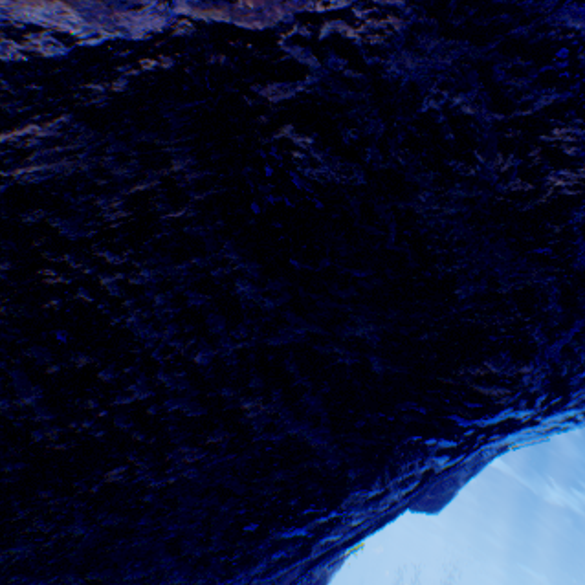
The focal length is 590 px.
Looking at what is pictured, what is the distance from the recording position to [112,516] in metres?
1.87

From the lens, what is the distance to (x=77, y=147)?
172 cm

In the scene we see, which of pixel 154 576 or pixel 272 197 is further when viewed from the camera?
pixel 154 576

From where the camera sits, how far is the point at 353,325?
1830 mm

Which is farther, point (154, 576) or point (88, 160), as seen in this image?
point (154, 576)

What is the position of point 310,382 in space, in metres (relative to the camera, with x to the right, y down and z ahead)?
(0.07, 0.27, 1.87)

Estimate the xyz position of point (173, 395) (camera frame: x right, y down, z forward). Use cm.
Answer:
(-32, 28, 182)

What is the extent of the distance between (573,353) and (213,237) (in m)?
1.15

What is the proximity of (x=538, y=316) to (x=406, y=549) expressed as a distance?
78.7 metres

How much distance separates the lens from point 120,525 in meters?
1.88

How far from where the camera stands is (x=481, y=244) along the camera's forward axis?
168 centimetres

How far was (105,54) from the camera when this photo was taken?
67.9 inches

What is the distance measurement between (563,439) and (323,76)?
864 inches

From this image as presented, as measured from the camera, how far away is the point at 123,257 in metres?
1.73

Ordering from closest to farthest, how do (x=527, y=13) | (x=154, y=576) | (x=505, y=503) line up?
(x=527, y=13), (x=154, y=576), (x=505, y=503)

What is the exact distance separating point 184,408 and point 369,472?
0.64 meters

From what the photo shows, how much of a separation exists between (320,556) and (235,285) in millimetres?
1192

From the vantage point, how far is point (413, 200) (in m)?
1.67

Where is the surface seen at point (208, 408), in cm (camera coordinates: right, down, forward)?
(-23, 33, 185)

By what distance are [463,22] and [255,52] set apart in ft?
2.00

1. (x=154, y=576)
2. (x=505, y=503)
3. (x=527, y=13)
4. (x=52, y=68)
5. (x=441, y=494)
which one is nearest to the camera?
(x=527, y=13)

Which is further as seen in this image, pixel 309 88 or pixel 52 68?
pixel 52 68

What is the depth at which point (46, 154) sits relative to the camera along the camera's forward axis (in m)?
1.71
